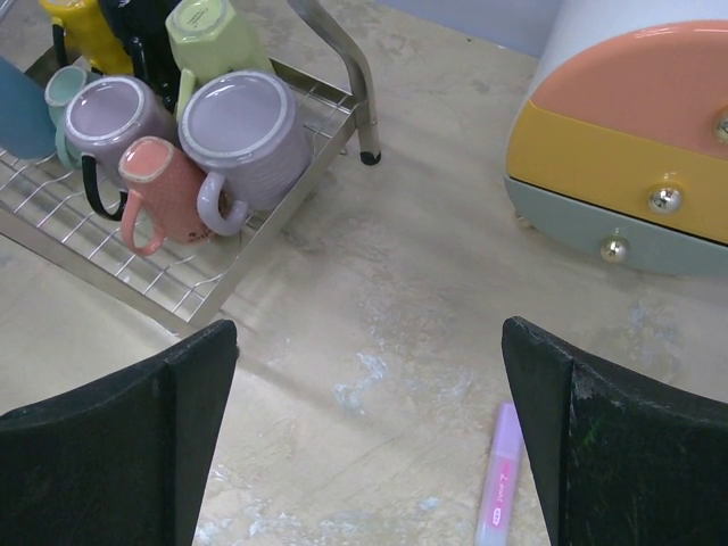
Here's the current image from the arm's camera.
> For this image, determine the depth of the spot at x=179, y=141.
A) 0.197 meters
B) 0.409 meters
B
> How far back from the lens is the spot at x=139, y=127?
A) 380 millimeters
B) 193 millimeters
A
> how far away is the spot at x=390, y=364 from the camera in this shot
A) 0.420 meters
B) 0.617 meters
A
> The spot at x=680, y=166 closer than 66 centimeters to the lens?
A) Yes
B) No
A
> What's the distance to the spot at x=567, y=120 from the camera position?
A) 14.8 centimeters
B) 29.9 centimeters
B
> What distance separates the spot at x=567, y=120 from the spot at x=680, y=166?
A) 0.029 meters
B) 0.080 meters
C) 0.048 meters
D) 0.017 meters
B
